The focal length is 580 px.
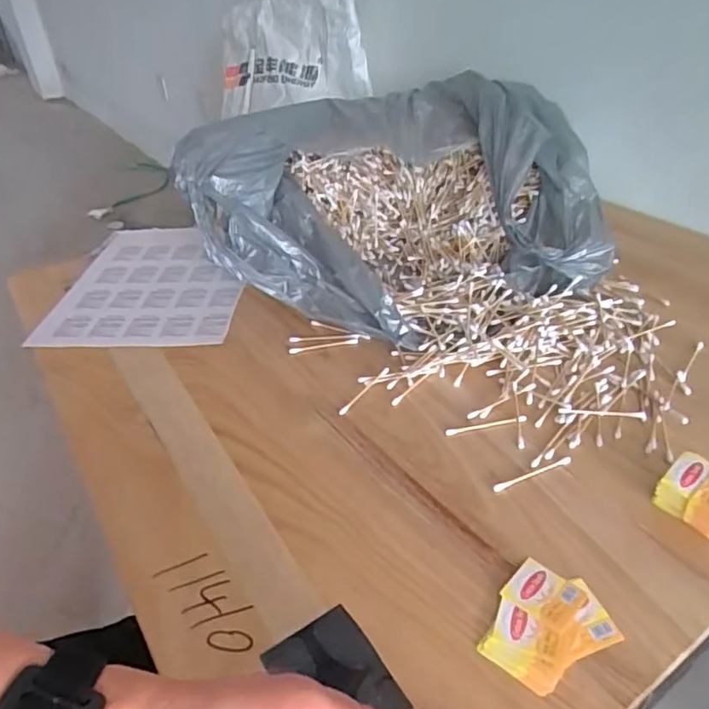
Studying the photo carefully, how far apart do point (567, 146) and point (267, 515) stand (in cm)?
51.4

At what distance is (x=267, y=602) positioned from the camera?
14.71 inches

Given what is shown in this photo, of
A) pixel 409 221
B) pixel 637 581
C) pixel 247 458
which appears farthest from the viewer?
pixel 409 221

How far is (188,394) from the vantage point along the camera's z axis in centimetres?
55.1

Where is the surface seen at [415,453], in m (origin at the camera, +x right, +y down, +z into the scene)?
(0.050, 0.081, 0.471)

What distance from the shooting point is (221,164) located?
2.119ft

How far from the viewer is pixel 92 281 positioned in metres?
0.73

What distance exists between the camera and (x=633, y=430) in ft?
1.56

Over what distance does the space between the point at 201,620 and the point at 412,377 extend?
276mm

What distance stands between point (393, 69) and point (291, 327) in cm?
80.7

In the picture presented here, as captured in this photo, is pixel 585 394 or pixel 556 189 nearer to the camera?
pixel 585 394

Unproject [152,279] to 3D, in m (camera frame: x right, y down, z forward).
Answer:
(-0.251, -0.092, 0.728)

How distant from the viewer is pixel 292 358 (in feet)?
1.93

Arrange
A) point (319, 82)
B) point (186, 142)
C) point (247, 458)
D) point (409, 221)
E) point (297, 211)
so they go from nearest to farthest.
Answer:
point (247, 458), point (186, 142), point (297, 211), point (409, 221), point (319, 82)

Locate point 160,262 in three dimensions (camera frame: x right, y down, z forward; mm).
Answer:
(-253, -119, 764)

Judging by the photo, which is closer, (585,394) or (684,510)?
(684,510)

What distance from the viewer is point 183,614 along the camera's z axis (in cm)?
37.1

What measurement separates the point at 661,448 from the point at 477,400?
150mm

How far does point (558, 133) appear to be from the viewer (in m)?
0.64

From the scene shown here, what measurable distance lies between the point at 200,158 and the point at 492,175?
1.077 ft

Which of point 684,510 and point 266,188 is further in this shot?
point 266,188

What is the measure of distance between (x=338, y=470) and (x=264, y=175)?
39.3 cm

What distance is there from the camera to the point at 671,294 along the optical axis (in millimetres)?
635
